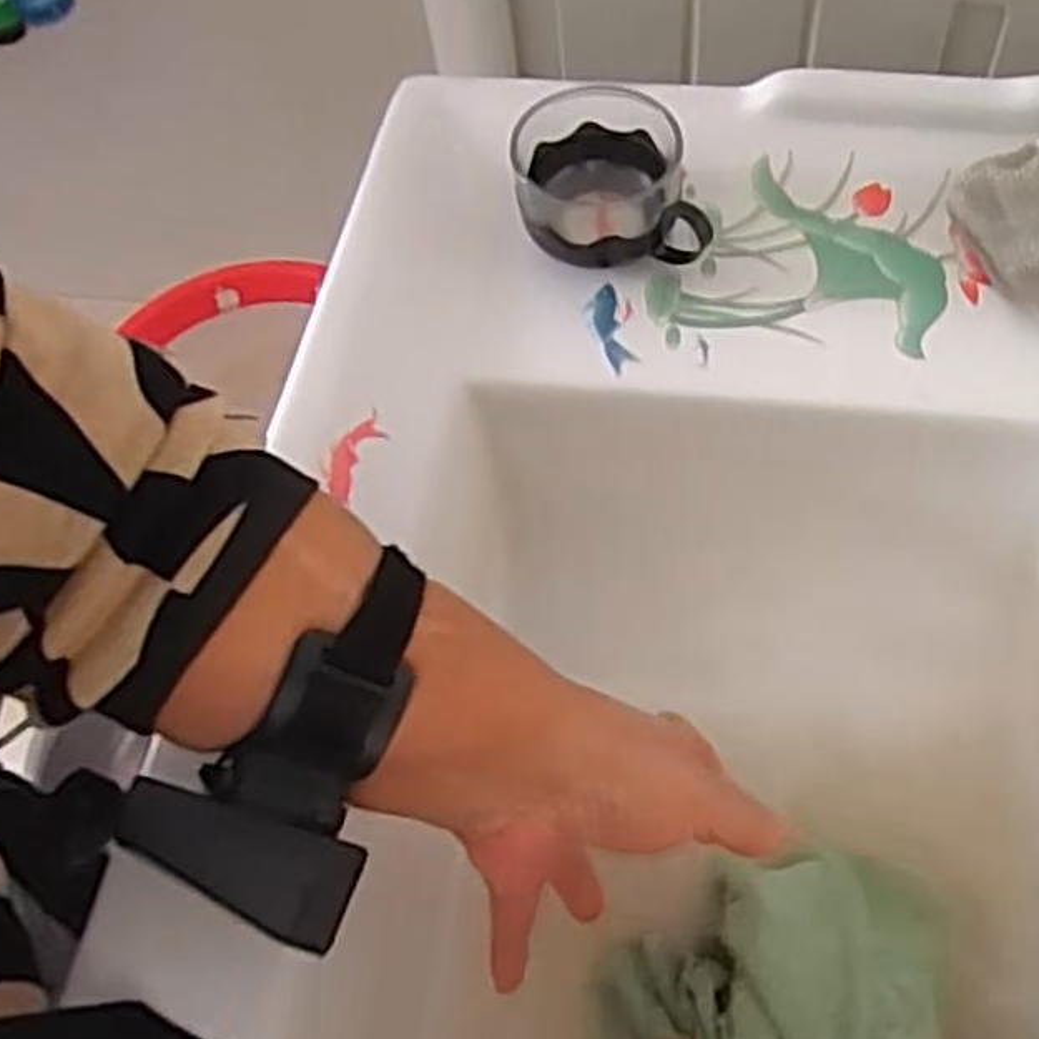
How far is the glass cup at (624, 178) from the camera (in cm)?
53.1
